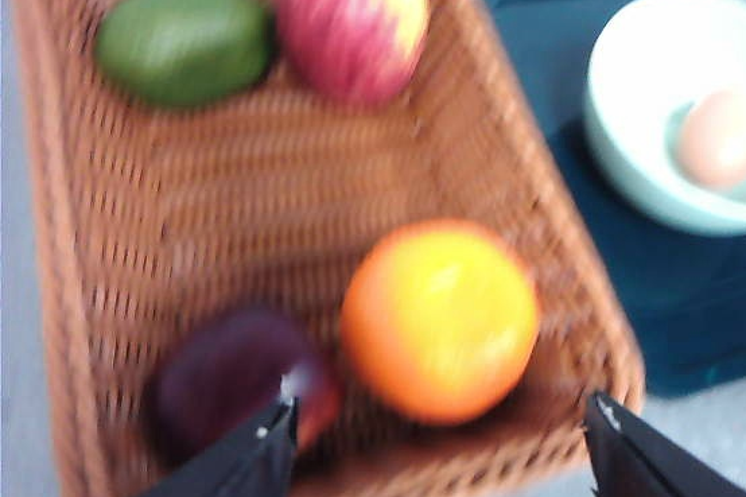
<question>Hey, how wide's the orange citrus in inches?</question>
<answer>3</answer>
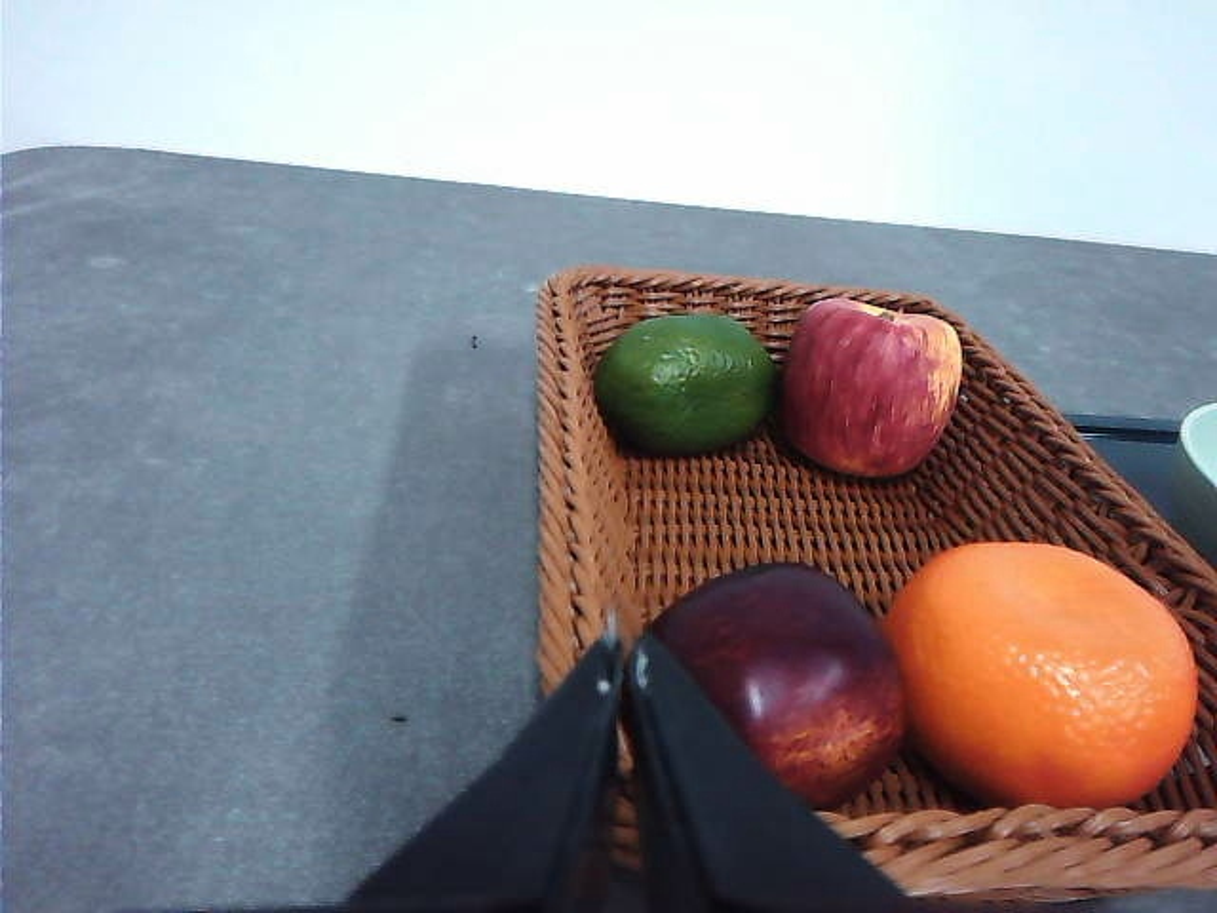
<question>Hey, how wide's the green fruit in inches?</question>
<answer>3</answer>
